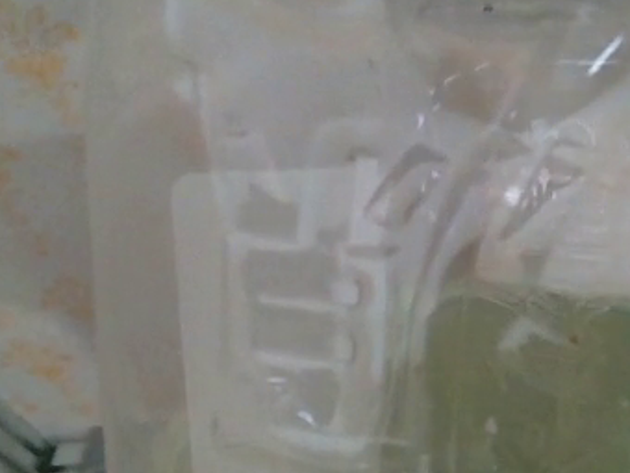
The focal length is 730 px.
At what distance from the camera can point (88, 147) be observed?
0.418 meters

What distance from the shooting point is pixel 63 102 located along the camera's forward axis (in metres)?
0.404

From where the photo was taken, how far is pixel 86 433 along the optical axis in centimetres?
65.1

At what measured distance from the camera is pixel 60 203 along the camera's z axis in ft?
1.503

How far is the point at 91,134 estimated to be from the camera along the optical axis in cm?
40.9

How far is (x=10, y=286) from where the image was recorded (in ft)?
1.694

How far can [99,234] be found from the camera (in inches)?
18.58

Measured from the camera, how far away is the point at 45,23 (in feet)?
1.216
